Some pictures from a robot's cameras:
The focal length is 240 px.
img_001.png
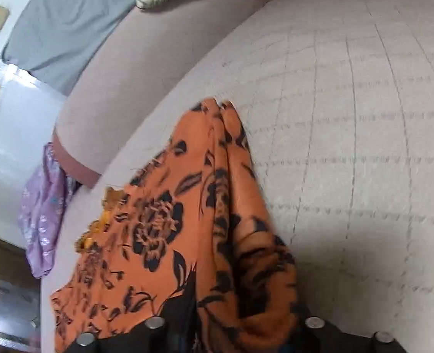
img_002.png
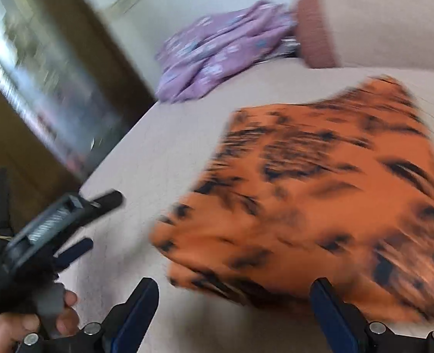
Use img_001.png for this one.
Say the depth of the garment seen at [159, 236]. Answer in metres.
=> 0.20 m.
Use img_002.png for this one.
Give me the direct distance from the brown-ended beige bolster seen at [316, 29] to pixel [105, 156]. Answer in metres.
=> 0.97 m.
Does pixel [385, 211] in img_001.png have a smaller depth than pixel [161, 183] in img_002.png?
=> Yes.
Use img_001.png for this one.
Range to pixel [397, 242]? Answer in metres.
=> 0.09 m.
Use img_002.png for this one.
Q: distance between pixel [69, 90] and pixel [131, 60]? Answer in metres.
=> 0.33 m.
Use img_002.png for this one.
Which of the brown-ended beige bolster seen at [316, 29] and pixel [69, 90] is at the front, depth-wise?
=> The brown-ended beige bolster seen at [316, 29].
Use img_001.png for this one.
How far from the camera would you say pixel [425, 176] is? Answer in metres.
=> 0.09 m.
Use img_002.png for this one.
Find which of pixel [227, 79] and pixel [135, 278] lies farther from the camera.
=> Pixel [227, 79].
